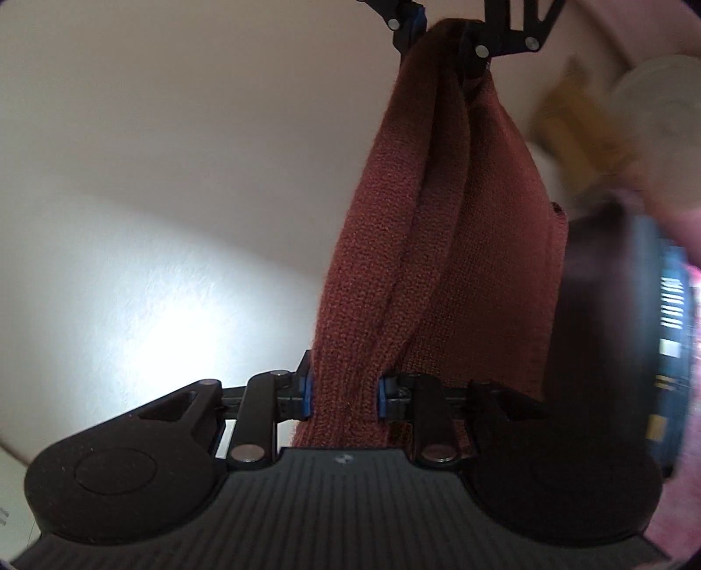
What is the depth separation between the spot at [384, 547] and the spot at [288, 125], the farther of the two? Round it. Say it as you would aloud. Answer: Fifty-nine centimetres
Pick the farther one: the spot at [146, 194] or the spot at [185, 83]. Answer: The spot at [146, 194]
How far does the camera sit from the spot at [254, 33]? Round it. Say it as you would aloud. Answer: Fifty-one centimetres
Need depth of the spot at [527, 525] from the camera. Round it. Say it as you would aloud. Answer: Four centimetres
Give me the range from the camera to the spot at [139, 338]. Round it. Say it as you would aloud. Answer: Eighty centimetres
